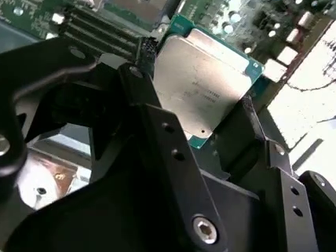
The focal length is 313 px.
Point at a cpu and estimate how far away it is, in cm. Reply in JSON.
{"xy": [204, 77], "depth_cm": 14.2}
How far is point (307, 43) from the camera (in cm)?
29.7
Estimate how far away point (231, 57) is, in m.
0.141
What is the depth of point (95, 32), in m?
0.314
